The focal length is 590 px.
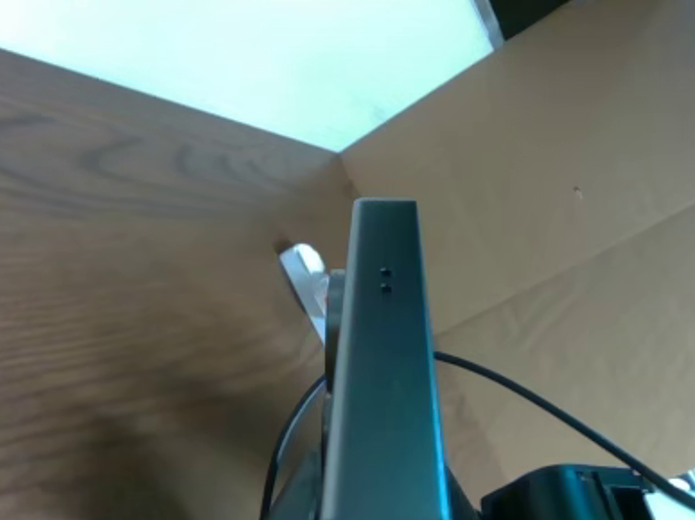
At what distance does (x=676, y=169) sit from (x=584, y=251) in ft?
0.673

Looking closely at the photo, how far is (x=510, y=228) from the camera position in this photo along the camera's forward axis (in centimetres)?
107.6

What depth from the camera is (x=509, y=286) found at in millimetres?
1076

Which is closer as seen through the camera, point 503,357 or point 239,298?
point 239,298

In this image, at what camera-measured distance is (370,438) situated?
77 mm

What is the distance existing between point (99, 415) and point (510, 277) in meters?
0.820

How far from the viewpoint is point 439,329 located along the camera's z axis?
1123 millimetres

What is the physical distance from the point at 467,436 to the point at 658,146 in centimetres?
60.3

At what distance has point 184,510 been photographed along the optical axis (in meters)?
0.432

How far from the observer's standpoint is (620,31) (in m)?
0.989

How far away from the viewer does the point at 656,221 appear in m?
0.974

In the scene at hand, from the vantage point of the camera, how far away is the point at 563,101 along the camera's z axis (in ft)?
3.393

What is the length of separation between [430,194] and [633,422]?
0.558 meters

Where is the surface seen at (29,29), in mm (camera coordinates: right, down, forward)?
(-266, -194, 512)

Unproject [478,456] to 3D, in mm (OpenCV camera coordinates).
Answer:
(233, 348, 1008)

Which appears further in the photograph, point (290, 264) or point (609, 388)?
point (609, 388)

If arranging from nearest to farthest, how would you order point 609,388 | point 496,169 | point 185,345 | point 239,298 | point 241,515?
point 241,515
point 185,345
point 239,298
point 609,388
point 496,169

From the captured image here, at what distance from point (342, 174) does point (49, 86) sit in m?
0.684

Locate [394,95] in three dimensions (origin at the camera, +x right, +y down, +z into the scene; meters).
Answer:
(0.087, -0.299, 1.066)

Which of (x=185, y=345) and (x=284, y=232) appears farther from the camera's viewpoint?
(x=284, y=232)

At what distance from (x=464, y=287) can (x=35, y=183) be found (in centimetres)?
79.8

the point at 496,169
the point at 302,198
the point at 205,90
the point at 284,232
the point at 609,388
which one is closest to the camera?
the point at 205,90

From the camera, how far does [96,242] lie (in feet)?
1.624
